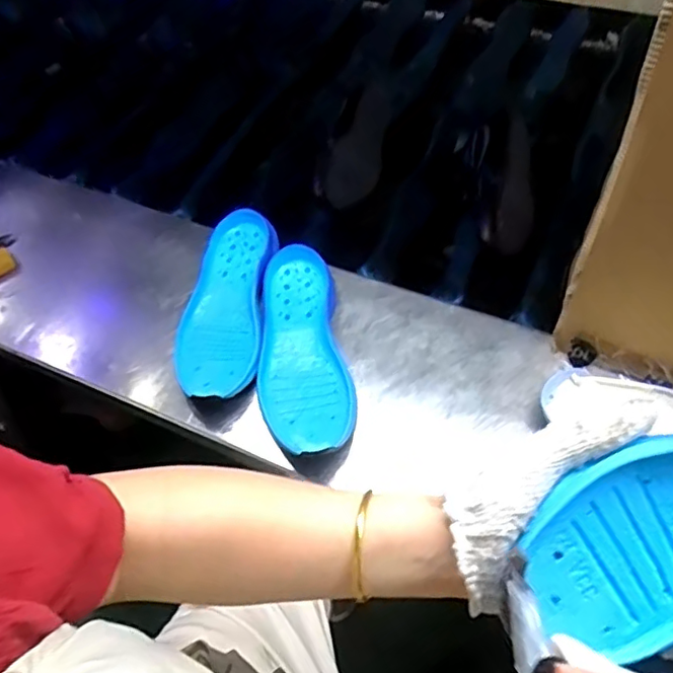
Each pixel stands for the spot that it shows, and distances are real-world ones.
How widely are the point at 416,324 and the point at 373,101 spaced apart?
340 millimetres

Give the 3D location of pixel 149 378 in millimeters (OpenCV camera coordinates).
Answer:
(-246, 55, 792)

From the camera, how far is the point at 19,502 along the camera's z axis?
0.865 ft

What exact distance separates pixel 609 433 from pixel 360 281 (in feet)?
1.356

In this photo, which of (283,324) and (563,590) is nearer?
(563,590)

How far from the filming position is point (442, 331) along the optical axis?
0.634 meters

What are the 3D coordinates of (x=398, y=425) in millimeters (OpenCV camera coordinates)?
(61, 86, 587)

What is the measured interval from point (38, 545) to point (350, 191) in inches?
23.30

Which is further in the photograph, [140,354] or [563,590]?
[140,354]

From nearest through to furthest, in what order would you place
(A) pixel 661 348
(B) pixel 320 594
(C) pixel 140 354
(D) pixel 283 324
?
(B) pixel 320 594
(A) pixel 661 348
(D) pixel 283 324
(C) pixel 140 354

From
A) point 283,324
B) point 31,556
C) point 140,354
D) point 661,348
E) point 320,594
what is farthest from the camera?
point 140,354

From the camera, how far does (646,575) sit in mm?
304

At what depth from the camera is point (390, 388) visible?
1.955 ft

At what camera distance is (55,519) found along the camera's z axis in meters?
0.271

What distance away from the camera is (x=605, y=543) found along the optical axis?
30.7 centimetres

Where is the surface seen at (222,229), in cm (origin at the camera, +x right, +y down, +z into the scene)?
(-13.0, -12.2, 68.4)

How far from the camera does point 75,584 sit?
0.270 meters

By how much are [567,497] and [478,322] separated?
35.2 centimetres

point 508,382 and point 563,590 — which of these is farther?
point 508,382

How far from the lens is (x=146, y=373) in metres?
0.787

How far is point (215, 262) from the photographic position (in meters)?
0.674

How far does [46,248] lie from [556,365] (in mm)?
613

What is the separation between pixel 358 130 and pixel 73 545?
625 millimetres
